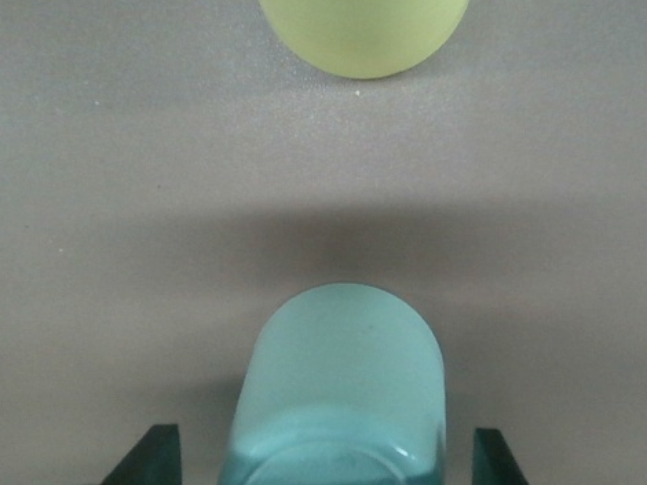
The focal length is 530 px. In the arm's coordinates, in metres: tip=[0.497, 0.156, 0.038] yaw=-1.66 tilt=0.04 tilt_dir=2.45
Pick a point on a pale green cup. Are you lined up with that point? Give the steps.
Pale green cup: pixel (335, 447)
Spot straight below the gripper: (331, 444)
Error right in the picture ≈ 0.005 m
Error up in the picture ≈ 0.022 m
Picture right, in the arm's axes = (cos(yaw), sin(yaw)) = (cos(-1.66), sin(-1.66)) = (-0.089, -0.996)
Picture up, in the arm's axes = (-sin(yaw), cos(yaw)) = (0.996, -0.089)
Move = error right × picture right + error up × picture up = 0.005 × (-0.089, -0.996) + 0.022 × (0.996, -0.089) = (0.021, -0.007) m
Target = tip + move = (0.497, 0.156) + (0.021, -0.007) = (0.518, 0.149) m
Distance to move = √(0.021² + (-0.007)²) = 0.022 m
Lined up (within 0.02 m)? 0.022 ≥ 0.02, so no
